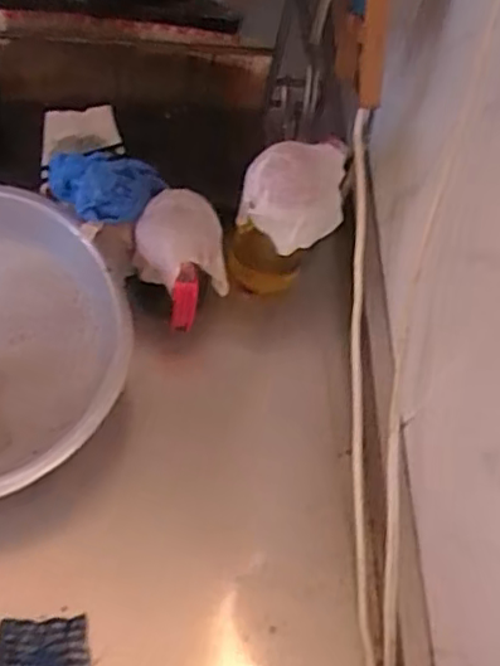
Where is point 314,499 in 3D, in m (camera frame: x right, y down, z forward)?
(0.082, 0.215, 0.950)

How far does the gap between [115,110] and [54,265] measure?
0.27 meters

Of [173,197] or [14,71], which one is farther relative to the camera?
[14,71]

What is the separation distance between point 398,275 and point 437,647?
1.213 feet

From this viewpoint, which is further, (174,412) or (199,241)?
(174,412)

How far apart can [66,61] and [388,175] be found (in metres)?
0.40

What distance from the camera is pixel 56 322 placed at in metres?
0.68

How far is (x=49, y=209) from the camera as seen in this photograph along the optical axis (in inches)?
27.02

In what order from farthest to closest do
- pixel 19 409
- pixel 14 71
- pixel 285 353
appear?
1. pixel 285 353
2. pixel 14 71
3. pixel 19 409

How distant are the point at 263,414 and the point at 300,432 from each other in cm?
5.2

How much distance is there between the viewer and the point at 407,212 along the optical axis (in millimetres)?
766

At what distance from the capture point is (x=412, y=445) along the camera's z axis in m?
0.68

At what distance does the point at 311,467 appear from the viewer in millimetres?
945

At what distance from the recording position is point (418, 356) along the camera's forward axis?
0.66 meters

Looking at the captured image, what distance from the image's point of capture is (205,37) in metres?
0.81

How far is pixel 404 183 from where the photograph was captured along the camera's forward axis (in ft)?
2.51

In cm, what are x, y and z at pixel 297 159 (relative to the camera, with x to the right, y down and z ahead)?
(4.7, -17.2, 68.6)

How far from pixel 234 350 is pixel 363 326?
173mm

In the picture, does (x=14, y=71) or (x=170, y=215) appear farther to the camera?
(x=14, y=71)

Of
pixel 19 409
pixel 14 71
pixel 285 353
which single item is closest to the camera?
pixel 19 409

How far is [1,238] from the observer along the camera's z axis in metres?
0.69

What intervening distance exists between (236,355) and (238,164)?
9.87 inches

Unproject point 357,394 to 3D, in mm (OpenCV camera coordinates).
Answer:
(126, 72, 860)
